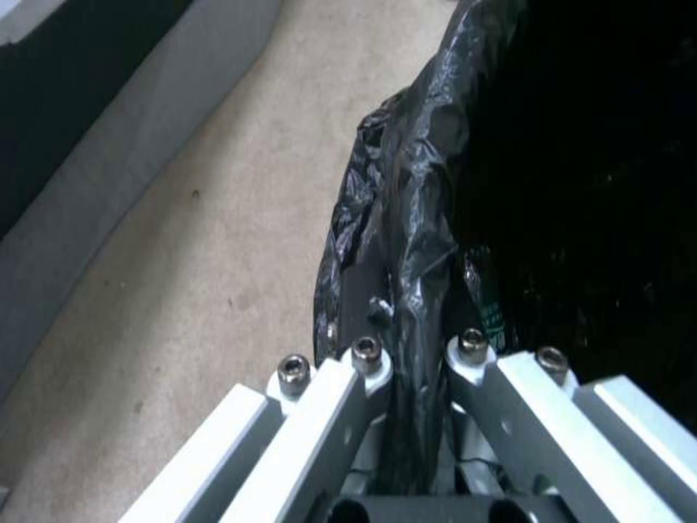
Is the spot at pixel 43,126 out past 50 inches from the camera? no
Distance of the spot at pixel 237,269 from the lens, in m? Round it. 0.62 meters
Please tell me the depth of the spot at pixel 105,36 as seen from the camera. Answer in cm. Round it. 60 centimeters
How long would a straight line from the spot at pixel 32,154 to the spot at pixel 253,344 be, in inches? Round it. 16 inches
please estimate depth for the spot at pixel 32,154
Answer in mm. 542 millimeters
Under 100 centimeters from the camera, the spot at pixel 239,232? yes
